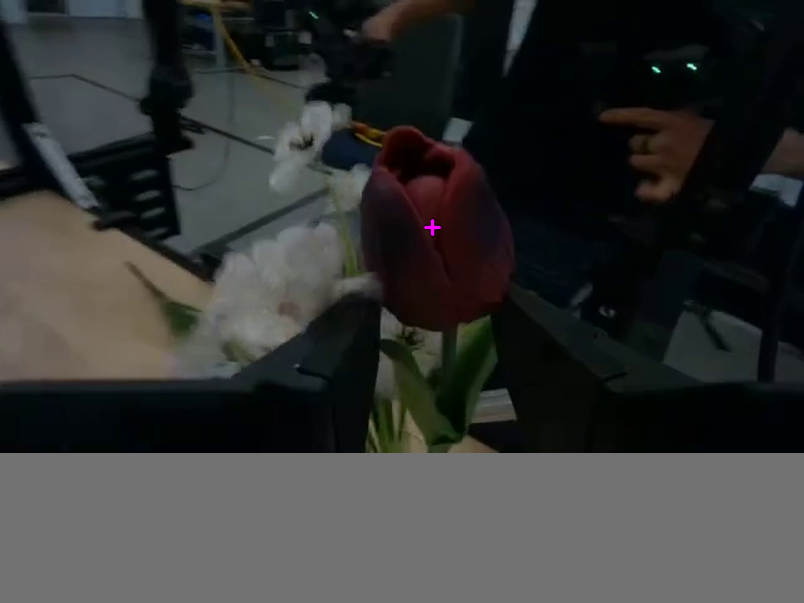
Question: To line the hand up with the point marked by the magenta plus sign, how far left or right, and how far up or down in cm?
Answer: left by 0.4, up by 2.5

